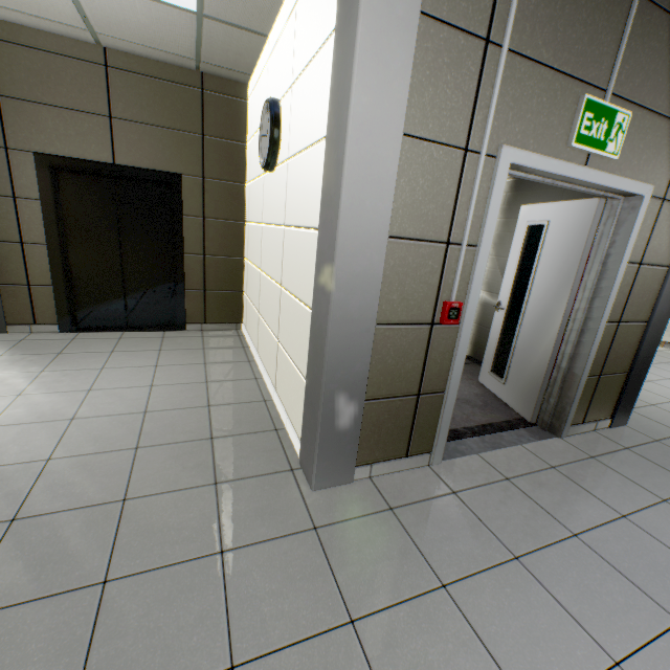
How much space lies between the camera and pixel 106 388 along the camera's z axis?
3.12 metres

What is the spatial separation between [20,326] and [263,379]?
10.6 ft

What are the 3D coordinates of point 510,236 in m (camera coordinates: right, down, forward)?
(2.34, -1.32, 4.46)

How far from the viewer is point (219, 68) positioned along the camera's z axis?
3.93 metres

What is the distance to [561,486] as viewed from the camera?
2459 mm

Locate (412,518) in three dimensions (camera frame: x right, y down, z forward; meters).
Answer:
(0.47, 1.11, 2.03)

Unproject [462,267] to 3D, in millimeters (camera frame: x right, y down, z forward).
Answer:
(795, -422, 2094)

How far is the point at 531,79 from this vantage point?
187 centimetres

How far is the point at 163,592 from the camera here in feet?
4.91

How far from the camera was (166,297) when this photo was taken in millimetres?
4816

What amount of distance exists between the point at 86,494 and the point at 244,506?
36.1 inches

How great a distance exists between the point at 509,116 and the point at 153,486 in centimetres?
302

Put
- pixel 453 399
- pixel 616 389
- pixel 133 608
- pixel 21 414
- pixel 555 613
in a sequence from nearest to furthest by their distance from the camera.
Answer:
pixel 133 608
pixel 555 613
pixel 453 399
pixel 21 414
pixel 616 389

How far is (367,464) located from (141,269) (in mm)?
4083

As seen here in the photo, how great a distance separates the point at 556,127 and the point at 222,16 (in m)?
2.91

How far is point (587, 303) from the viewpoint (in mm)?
2844

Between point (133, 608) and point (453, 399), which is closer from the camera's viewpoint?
point (133, 608)

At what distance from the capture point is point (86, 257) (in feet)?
14.2

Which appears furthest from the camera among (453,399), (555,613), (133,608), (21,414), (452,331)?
(21,414)

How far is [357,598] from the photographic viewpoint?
5.10 ft

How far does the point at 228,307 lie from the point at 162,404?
235cm

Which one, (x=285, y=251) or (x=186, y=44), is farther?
(x=186, y=44)

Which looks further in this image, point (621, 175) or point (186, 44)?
point (186, 44)
